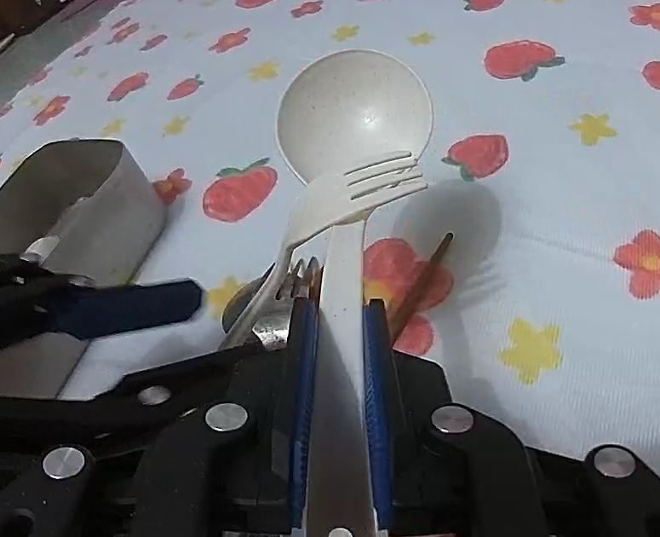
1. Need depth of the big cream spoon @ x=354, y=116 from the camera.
about 7.1 in
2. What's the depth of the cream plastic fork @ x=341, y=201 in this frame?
about 6.1 in
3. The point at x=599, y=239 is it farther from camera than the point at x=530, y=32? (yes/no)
no
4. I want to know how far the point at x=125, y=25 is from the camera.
about 25.8 in
